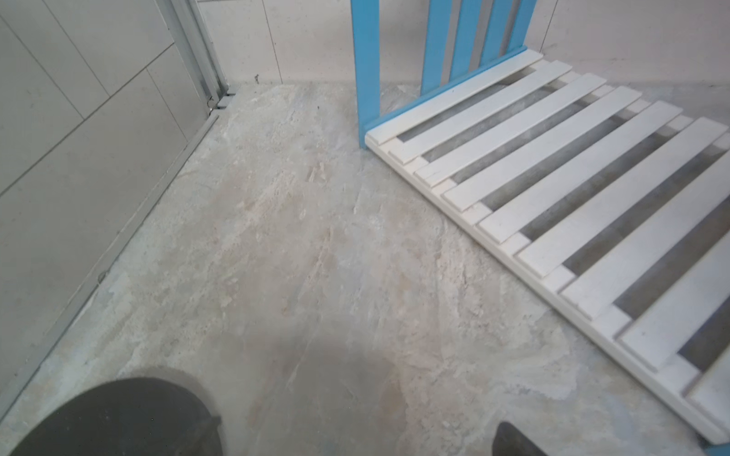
Compare the depth of the spot at (193, 97) and the spot at (705, 256). Which is farther? Answer in a sentence.
Answer:
From the camera's viewpoint, the farther of the spot at (193, 97) and the spot at (705, 256) is the spot at (193, 97).
State how much farther from the camera the spot at (290, 113) is than the spot at (89, 383). Answer in a sentence.
Answer:
Along the optical axis, the spot at (290, 113) is offset behind the spot at (89, 383) by 16.9 centimetres.
In terms of distance from the camera, does the spot at (140, 438) exceed the spot at (85, 291)? True or false?
Answer:
false
